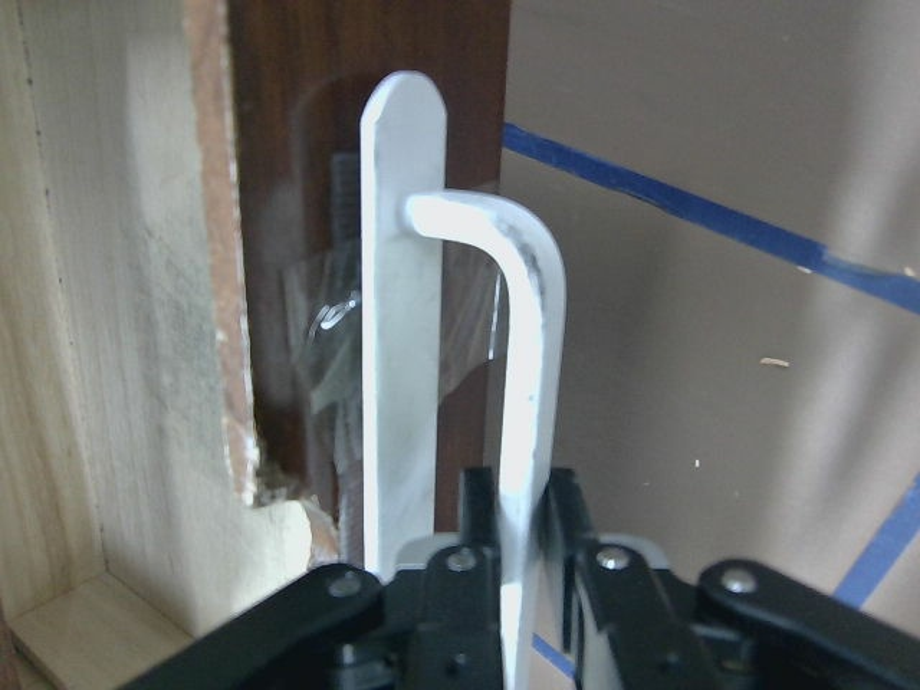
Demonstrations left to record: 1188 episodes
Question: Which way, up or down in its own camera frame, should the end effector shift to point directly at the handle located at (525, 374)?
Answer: Up.

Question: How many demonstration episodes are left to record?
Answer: There are 1188 episodes left to record.

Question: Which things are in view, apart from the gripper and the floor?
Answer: White handle, dark brown wood, pale wood, clear tape, blue tape

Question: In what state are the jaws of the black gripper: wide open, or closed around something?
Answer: Closed around a handle

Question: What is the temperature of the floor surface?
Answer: Cannot be determined from the photo

